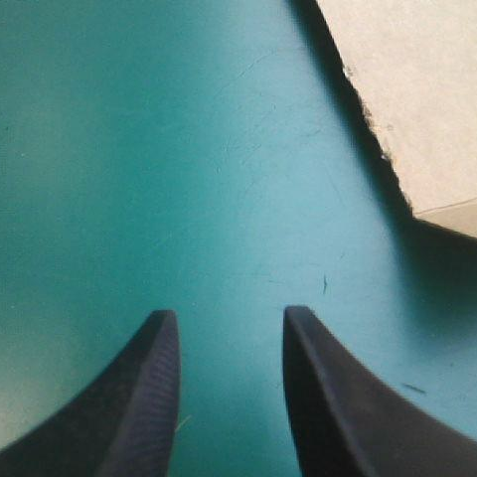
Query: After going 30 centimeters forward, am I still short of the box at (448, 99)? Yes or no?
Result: No.
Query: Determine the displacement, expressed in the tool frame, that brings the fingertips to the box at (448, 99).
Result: Using the gripper's own axes, the move from the fingertips to the box at (448, 99) is 4.1 inches to the right, 1.6 inches up and 5.3 inches forward.
